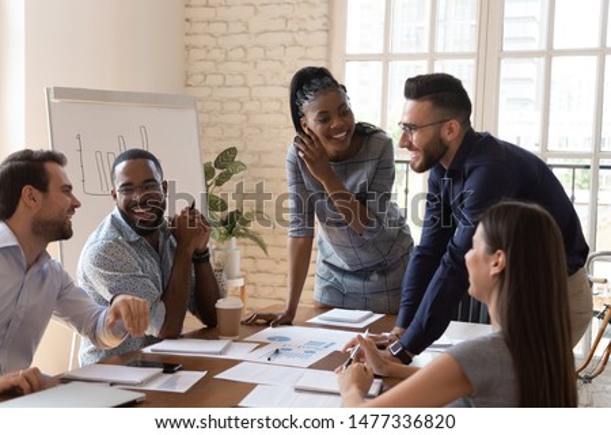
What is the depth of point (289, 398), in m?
1.438
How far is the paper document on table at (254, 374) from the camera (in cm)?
161.0
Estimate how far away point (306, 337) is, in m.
2.029
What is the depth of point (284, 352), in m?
1.818
